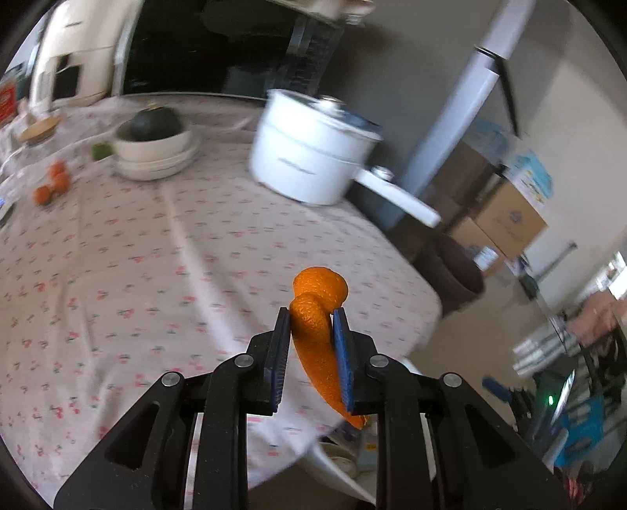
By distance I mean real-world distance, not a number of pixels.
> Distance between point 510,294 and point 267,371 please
2166 millimeters
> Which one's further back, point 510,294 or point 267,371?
Point 510,294
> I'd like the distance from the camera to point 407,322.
350 millimeters
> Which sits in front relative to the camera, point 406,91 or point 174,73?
Point 174,73
